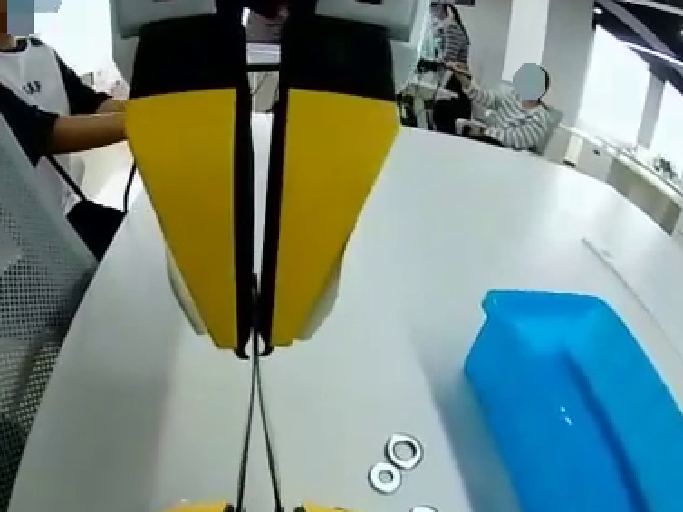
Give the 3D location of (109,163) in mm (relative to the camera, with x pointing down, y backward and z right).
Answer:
(-776, -2440, -1670)

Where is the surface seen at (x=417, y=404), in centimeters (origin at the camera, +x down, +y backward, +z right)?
(7.7, -19.2, 4.3)

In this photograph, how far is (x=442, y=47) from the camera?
1.91 metres

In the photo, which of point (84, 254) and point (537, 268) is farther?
point (537, 268)

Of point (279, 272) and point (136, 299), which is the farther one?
point (136, 299)

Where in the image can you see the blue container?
(591, 436)

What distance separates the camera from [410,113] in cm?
233.5

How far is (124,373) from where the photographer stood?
0.17m

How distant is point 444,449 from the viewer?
0.17 metres

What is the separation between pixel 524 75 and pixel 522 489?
8.118 feet

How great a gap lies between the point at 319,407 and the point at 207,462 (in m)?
0.06

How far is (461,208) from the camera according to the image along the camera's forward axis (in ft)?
1.46

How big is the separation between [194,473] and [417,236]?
0.932ft

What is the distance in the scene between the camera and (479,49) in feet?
12.42

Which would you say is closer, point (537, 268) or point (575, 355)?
point (575, 355)

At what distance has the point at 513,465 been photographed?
15.8 centimetres

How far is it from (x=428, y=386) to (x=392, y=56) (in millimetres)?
177

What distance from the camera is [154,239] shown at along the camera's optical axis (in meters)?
0.29
